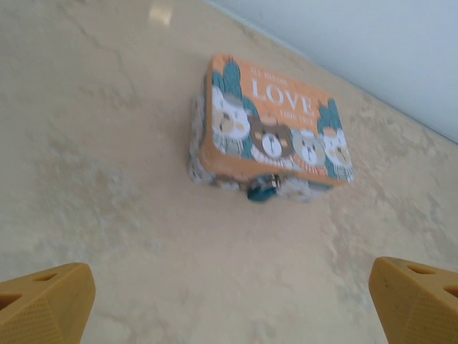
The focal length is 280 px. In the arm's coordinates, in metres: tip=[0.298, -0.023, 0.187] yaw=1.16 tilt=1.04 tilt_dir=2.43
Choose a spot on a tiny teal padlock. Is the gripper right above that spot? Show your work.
Tiny teal padlock: pixel (261, 190)
Where the gripper would land: (134, 304)
Gap right in the picture ≈ 0.114 m
Gap up in the picture ≈ 0.116 m
Picture right, in the arm's axes = (cos(yaw), sin(yaw)) = (cos(1.16), sin(1.16)) = (0.399, 0.917)
Picture up, in the arm's axes = (-sin(yaw), cos(yaw)) = (-0.917, 0.399)
Move = gap right × picture right + gap up × picture up = 0.114 × (0.399, 0.917) + 0.116 × (-0.917, 0.399) = (-0.061, 0.151) m
Goal = tip + move = (0.298, -0.023) + (-0.061, 0.151) = (0.237, 0.128) m
Length of the move = √((-0.061)² + 0.151²) = 0.163 m
Lined up (within 0.02 m)? 0.163 ≥ 0.02, so no
